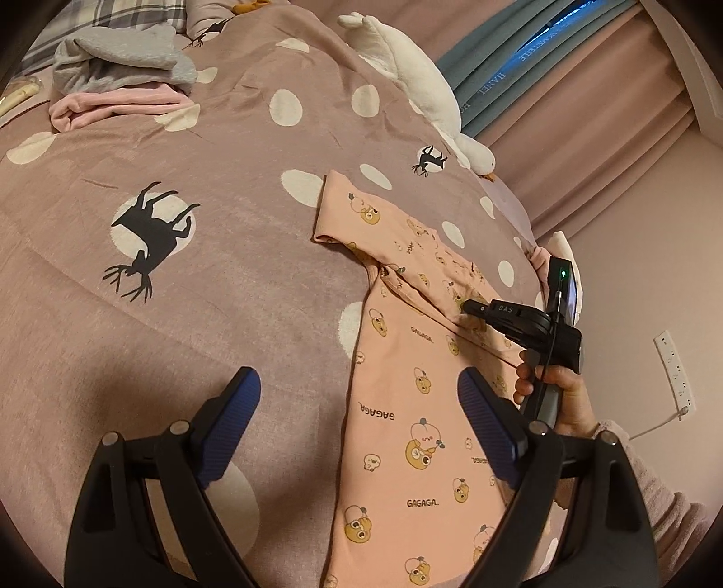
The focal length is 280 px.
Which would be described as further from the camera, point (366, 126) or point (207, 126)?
point (366, 126)

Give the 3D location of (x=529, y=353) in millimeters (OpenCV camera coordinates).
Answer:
(182, 63, 258)

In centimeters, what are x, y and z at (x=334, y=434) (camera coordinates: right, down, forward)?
(-1.8, 9.0, 16.4)

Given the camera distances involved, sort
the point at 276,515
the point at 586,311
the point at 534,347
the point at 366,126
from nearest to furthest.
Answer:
the point at 276,515 < the point at 534,347 < the point at 366,126 < the point at 586,311

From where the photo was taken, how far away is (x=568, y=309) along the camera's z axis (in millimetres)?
230

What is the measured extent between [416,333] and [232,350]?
0.182 metres

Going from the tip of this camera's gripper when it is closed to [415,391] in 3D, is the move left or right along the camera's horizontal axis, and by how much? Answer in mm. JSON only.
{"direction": "right", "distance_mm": 47}

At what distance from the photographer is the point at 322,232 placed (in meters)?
0.259

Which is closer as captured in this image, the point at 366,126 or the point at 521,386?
the point at 521,386

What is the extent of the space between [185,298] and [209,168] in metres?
0.145

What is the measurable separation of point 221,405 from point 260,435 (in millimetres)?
69

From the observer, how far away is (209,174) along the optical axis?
0.697ft

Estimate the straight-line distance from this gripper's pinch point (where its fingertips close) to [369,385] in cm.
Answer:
7.7

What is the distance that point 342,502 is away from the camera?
134mm

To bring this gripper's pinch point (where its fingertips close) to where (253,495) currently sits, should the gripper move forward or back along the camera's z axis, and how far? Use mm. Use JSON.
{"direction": "back", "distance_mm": 20}

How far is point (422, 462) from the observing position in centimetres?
19.0

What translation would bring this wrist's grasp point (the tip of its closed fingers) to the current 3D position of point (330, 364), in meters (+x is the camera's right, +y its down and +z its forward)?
(-0.022, 0.015, 0.065)

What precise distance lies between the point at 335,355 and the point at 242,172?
0.668 ft

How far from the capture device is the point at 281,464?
0.132m

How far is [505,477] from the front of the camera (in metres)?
0.063

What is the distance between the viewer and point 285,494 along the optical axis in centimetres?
12.1

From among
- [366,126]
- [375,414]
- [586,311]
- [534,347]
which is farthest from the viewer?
[586,311]

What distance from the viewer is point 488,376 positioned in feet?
1.079

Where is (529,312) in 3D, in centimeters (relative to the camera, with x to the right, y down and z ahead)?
(16.9, 1.7, 24.4)

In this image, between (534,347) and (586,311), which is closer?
(534,347)

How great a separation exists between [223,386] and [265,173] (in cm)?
22.5

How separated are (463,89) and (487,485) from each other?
1.387 metres
